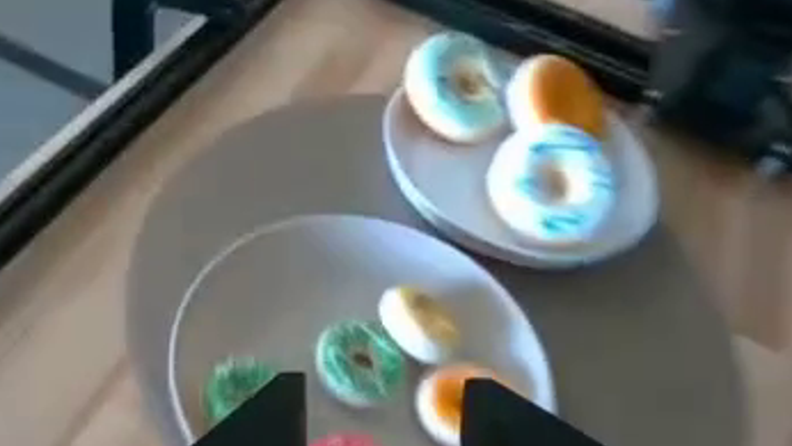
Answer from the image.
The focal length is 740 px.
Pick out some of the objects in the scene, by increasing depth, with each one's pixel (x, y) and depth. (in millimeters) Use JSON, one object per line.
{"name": "green donut", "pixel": [358, 362], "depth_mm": 390}
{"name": "white donut", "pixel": [420, 325], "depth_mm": 392}
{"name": "white donut", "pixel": [552, 186], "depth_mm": 487}
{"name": "white plate", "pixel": [442, 181], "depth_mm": 507}
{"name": "white donut", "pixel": [452, 83], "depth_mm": 525}

